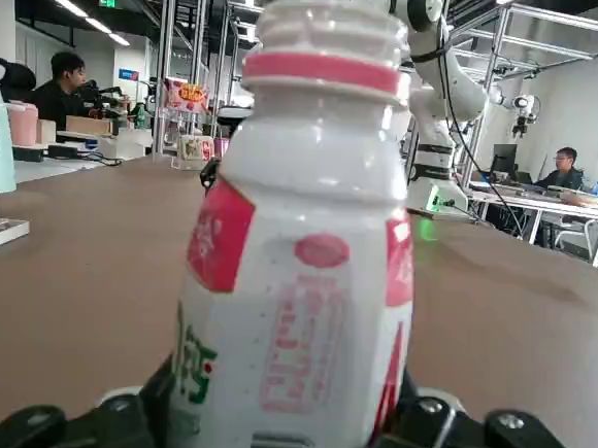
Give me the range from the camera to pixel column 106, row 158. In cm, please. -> 146.6 cm
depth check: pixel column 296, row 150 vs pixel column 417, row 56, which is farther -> Pixel column 417, row 56
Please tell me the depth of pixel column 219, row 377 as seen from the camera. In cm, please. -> 9.0 cm
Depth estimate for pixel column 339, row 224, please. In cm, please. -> 8.6 cm
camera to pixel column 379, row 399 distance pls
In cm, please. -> 9.5 cm
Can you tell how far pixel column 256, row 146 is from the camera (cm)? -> 9.0 cm
